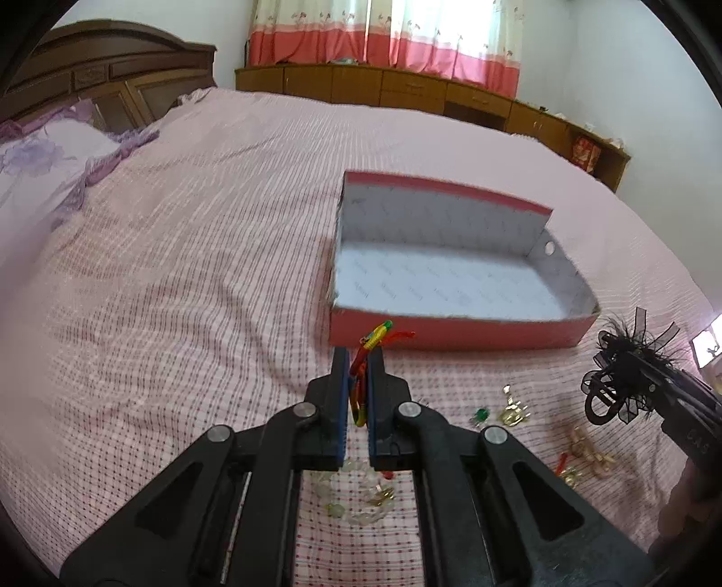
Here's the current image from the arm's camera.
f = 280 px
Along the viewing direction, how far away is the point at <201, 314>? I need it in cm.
Approx. 21.6 centimetres
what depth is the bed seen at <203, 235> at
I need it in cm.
Approx. 29.7 centimetres
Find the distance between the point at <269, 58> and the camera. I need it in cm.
Approx. 155.8 centimetres
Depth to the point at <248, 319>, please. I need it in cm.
Approx. 21.9 centimetres
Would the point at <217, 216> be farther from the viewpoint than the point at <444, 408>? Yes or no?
Yes
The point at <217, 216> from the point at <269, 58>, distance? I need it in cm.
Approx. 218.8 centimetres
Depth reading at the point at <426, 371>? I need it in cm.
Approx. 20.3 centimetres
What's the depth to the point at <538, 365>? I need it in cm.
Approx. 21.2 centimetres
